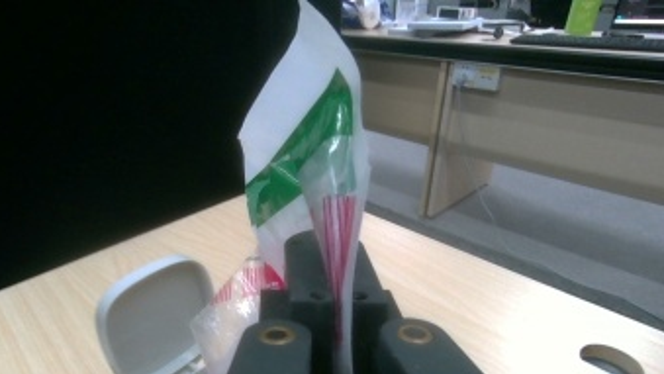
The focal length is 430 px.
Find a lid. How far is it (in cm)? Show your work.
Position in the image: (151, 302)
Edge pixels: (104, 350), (210, 291)
Span in pixels = sqrt((210 - 104)^2 + (350 - 291)^2) = 121 px
Physical span: about 7.5 cm
Depth = focal length * physical span / span in pixels = 430 * 7.5 / 121 = 26.7 cm
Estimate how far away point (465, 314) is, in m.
0.462
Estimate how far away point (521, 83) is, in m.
1.430
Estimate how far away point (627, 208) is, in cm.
188.5
